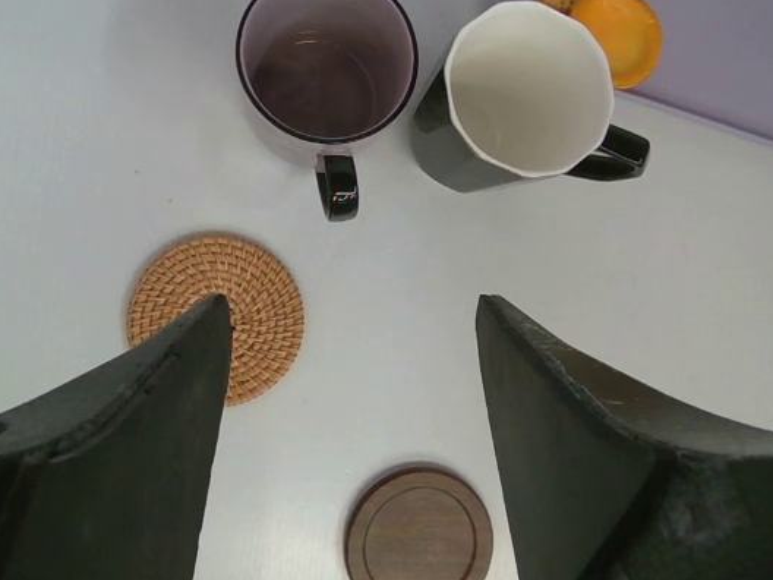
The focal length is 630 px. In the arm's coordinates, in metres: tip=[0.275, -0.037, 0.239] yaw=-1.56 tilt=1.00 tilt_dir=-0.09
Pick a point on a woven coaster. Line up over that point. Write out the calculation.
Woven coaster: at (208, 267)
Going straight down, the gripper lands at: (298, 306)
Offset right in the image ≈ -0.053 m
Offset up in the image ≈ 0.023 m
Image right, in the arm's axes = (cos(yaw), sin(yaw)) = (cos(-1.56), sin(-1.56)) = (0.011, -1.000)
Image up, in the arm's axes = (-sin(yaw), cos(yaw)) = (1.000, 0.011)
Move = offset right × image right + offset up × image up = -0.053 × (0.011, -1.000) + 0.023 × (1.000, 0.011) = (0.022, 0.053) m
Goal = tip + move = (0.275, -0.037) + (0.022, 0.053) = (0.297, 0.016) m
Length of the move = √(0.022² + 0.053²) = 0.057 m
Lined up before the move (within 0.02 m)? 0.057 ≥ 0.02, so no
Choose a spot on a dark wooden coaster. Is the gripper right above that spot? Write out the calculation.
Dark wooden coaster: at (419, 525)
Going straight down, the gripper lands at: (298, 306)
Offset right in the image ≈ 0.073 m
Offset up in the image ≈ -0.131 m
Image right, in the arm's axes = (cos(yaw), sin(yaw)) = (cos(-1.56), sin(-1.56)) = (0.011, -1.000)
Image up, in the arm's axes = (-sin(yaw), cos(yaw)) = (1.000, 0.011)
Move = offset right × image right + offset up × image up = 0.073 × (0.011, -1.000) + (-0.131) × (1.000, 0.011) = (-0.130, -0.074) m
Goal = tip + move = (0.275, -0.037) + (-0.130, -0.074) = (0.145, -0.111) m
Length of the move = √((-0.130)² + (-0.074)²) = 0.150 m
Lined up (within 0.02 m)? 0.150 ≥ 0.02, so no
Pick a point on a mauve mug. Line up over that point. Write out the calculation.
Mauve mug: at (324, 34)
Going straight down, the gripper lands at: (298, 306)
Offset right in the image ≈ 0.013 m
Offset up in the image ≈ 0.159 m
Image right, in the arm's axes = (cos(yaw), sin(yaw)) = (cos(-1.56), sin(-1.56)) = (0.011, -1.000)
Image up, in the arm's axes = (-sin(yaw), cos(yaw)) = (1.000, 0.011)
Move = offset right × image right + offset up × image up = 0.013 × (0.011, -1.000) + 0.159 × (1.000, 0.011) = (0.159, -0.011) m
Goal = tip + move = (0.275, -0.037) + (0.159, -0.011) = (0.434, -0.048) m
Length of the move = √(0.159² + (-0.011)²) = 0.159 m
Lined up before the move (within 0.02 m)? 0.159 ≥ 0.02, so no
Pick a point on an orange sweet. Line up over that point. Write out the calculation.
Orange sweet: at (614, 12)
Going straight down, the gripper lands at: (298, 306)
Offset right in the image ≈ 0.195 m
Offset up in the image ≈ 0.183 m
Image right, in the arm's axes = (cos(yaw), sin(yaw)) = (cos(-1.56), sin(-1.56)) = (0.011, -1.000)
Image up, in the arm's axes = (-sin(yaw), cos(yaw)) = (1.000, 0.011)
Move = offset right × image right + offset up × image up = 0.195 × (0.011, -1.000) + 0.183 × (1.000, 0.011) = (0.185, -0.193) m
Goal = tip + move = (0.275, -0.037) + (0.185, -0.193) = (0.460, -0.230) m
Length of the move = √(0.185² + (-0.193)²) = 0.267 m
Lined up before the move (within 0.02 m)? 0.267 ≥ 0.02, so no
